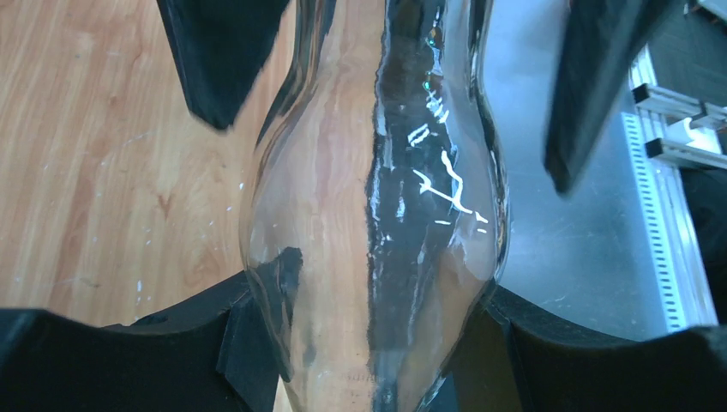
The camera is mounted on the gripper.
Question: Give the depth of the spot at (39, 66) relative to the camera. (in centimetres) Digits only.
Answer: 33.2

Question: whats closer to the camera the spot at (488, 51) or the spot at (184, 210)
Answer: spot at (184, 210)

Question: Which is farther from the spot the photo was taken from, the spot at (8, 189) or the spot at (526, 26)?
Answer: spot at (526, 26)

Question: i need the depth for the spot at (514, 333)
(in centimetres) Digits only.
Answer: 7.0

